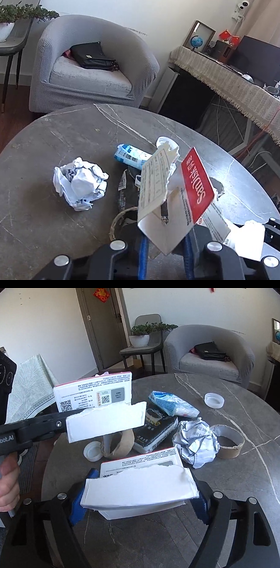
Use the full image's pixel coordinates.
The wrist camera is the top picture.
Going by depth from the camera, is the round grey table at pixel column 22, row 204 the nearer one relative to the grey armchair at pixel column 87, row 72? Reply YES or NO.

YES

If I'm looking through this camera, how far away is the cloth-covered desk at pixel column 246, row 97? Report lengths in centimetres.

90.4 cm

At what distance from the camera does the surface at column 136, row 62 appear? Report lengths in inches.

42.6 in

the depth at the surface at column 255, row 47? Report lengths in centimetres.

127.0 cm

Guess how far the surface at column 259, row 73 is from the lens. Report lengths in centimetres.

120.3 cm

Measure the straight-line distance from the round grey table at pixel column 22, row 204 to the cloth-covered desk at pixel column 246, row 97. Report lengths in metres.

1.070 m

